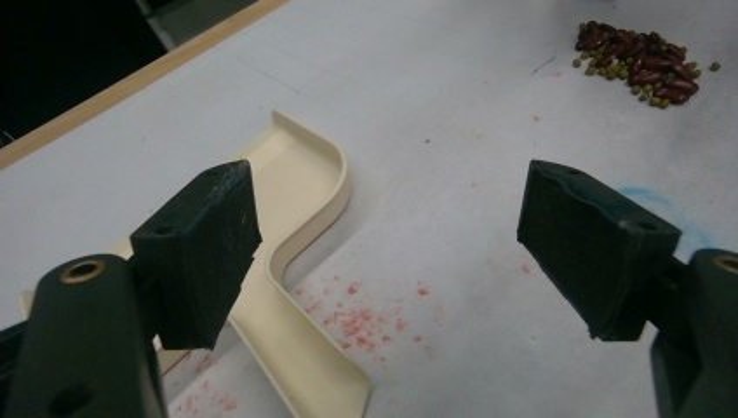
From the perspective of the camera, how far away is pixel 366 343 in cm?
15.8

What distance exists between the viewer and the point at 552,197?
0.093 meters

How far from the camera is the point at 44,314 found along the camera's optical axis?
0.059 m

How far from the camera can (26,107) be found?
1.406 meters

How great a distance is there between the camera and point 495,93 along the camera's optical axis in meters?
0.239

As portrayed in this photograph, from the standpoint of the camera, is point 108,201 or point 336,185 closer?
point 336,185

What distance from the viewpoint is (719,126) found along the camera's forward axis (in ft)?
0.614

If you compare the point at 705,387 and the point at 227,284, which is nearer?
the point at 705,387

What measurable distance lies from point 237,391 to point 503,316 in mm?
115

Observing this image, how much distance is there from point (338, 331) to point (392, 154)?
4.29 inches

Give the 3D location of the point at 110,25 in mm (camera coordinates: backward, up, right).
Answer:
(-1373, 674, -944)

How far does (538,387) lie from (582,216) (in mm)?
82

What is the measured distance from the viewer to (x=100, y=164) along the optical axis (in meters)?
0.288

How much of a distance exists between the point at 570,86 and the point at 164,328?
0.805 ft

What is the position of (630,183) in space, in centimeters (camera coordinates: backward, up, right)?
(-17.8, 1.2, 12.5)

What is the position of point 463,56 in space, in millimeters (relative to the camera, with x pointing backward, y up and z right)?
(-272, 110, 70)

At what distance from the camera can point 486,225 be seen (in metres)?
0.181

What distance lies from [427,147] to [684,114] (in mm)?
135

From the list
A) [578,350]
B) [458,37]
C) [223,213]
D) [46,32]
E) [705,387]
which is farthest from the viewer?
[46,32]

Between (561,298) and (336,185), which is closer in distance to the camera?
(561,298)

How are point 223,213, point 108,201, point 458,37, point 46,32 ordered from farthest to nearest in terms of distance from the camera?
point 46,32, point 458,37, point 108,201, point 223,213

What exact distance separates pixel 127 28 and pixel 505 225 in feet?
5.558

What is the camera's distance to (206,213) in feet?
0.259
